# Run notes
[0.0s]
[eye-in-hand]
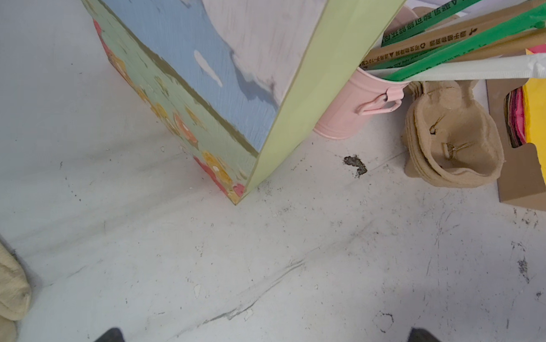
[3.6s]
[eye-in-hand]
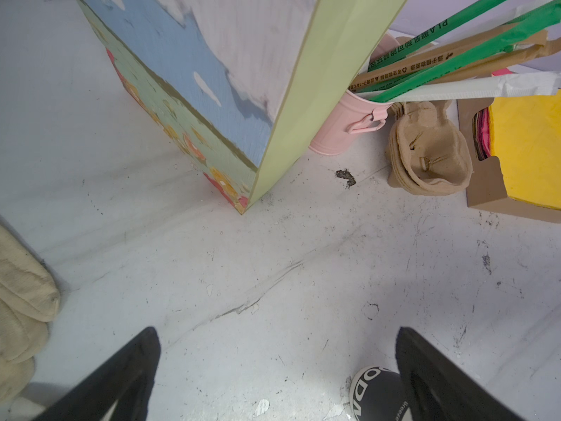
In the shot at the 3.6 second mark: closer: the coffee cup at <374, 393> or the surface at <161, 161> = the coffee cup at <374, 393>
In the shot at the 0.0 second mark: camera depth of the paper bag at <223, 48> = 12.3 centimetres
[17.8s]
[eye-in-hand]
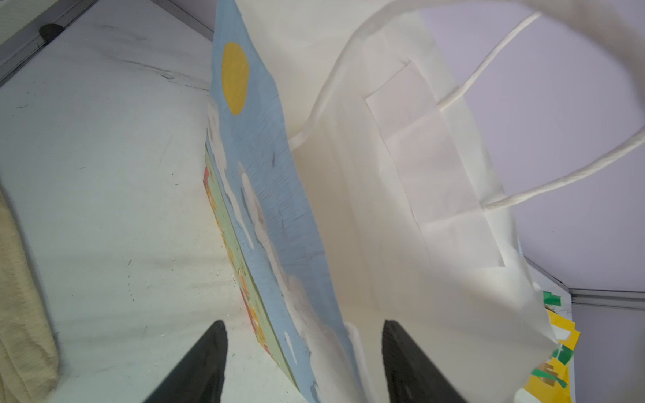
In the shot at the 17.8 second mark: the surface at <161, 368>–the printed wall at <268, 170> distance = 28.6 centimetres
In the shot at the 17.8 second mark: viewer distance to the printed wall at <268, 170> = 10.9 centimetres
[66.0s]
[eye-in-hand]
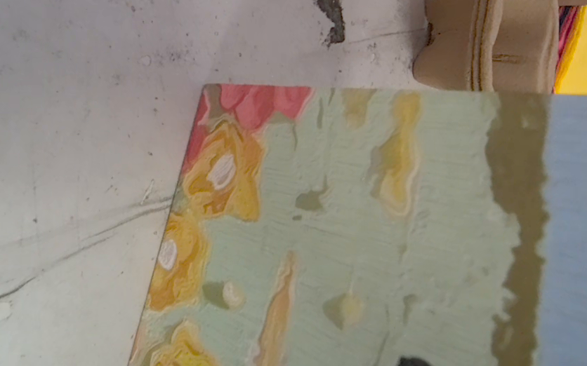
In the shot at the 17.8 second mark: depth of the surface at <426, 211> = 17.6 centimetres
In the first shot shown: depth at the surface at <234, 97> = 14.3 centimetres
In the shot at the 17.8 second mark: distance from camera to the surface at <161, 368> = 26.5 centimetres
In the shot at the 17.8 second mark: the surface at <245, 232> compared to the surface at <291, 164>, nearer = the surface at <291, 164>
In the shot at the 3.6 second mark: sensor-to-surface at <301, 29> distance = 6.5 centimetres
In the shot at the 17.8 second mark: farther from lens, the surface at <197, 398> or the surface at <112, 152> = the surface at <112, 152>
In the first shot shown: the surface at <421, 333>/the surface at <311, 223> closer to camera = the surface at <421, 333>
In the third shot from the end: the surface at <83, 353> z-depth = 23.2 centimetres
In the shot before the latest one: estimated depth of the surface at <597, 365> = 62.8 centimetres
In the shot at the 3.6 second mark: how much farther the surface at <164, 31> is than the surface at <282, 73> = 3.5 centimetres
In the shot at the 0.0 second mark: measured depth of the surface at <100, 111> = 30.2 centimetres
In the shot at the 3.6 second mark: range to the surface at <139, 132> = 28.6 centimetres
